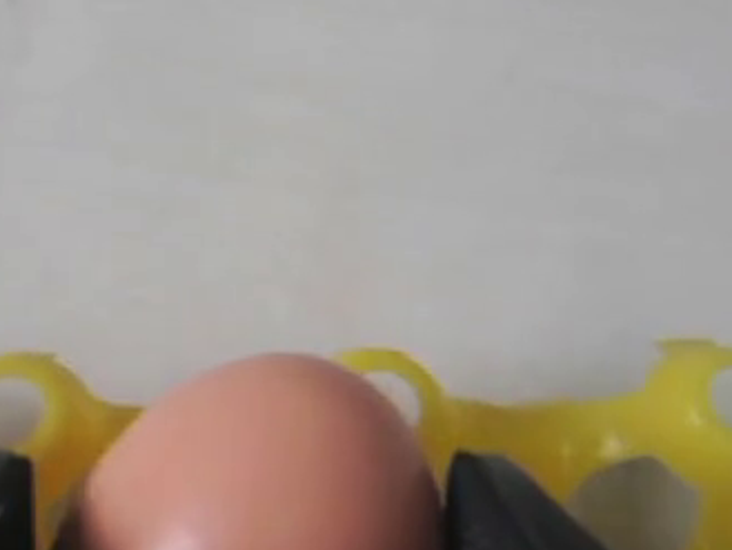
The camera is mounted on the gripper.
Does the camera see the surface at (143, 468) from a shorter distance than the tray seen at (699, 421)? Yes
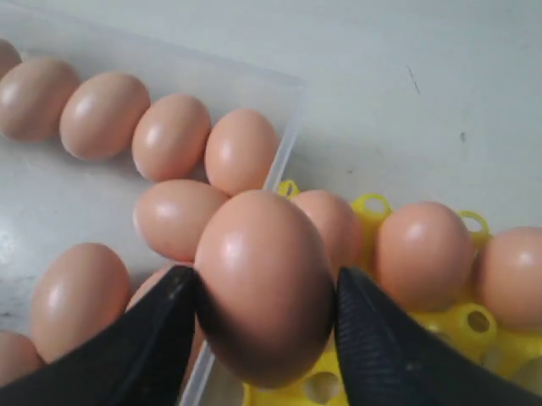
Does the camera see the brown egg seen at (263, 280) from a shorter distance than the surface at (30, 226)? Yes
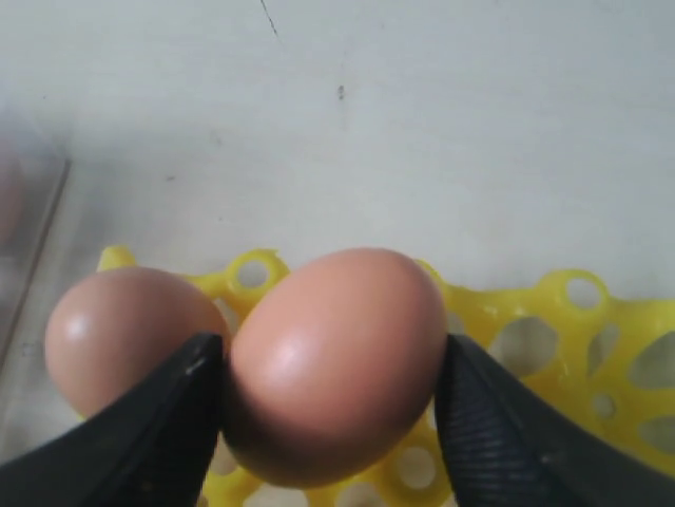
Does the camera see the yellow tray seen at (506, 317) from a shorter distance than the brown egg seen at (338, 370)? No
